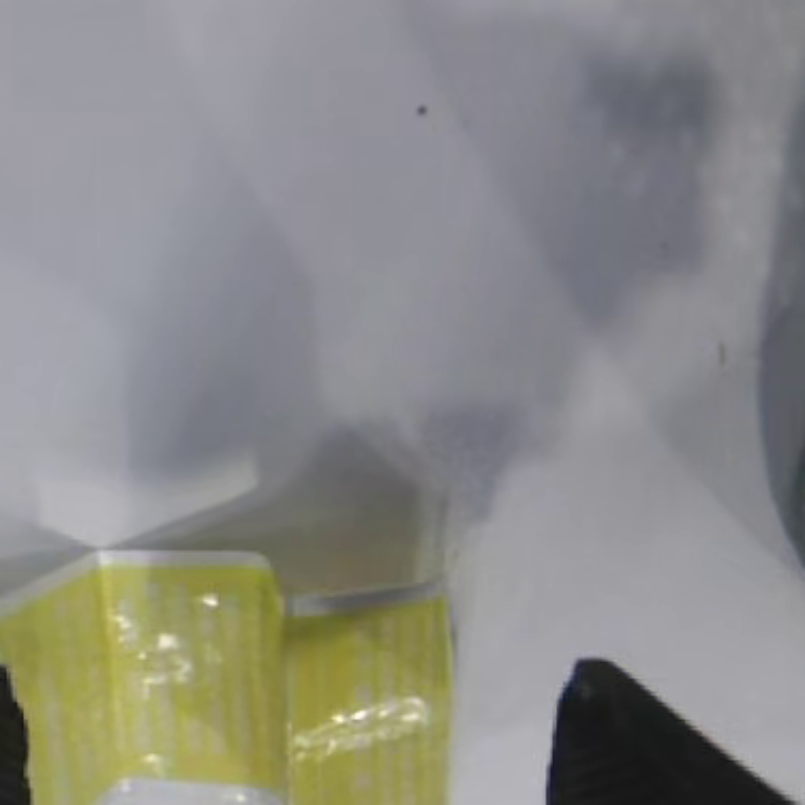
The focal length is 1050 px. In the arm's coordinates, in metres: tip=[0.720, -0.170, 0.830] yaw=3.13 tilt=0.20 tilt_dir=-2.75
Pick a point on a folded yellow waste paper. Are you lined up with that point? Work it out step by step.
Folded yellow waste paper: pixel (187, 666)
Where the gripper would land: (267, 646)
Offset right in the image ≈ -0.008 m
Offset up in the image ≈ -0.012 m
Image right, in the arm's axes = (cos(yaw), sin(yaw)) = (cos(3.13), sin(3.13)) = (-1.000, 0.012)
Image up, in the arm's axes = (-sin(yaw), cos(yaw)) = (-0.012, -1.000)
Move = offset right * image right + offset up * image up = -0.008 * (-1.000, 0.012) + (-0.012) * (-0.012, -1.000) = (0.008, 0.012) m
Goal = tip + move = (0.720, -0.170) + (0.008, 0.012) = (0.728, -0.158) m
Distance to move = sqrt(0.008^2 + 0.012^2) = 0.014 m
Lined up (within 0.02 m)? 0.014 < 0.02, so yes
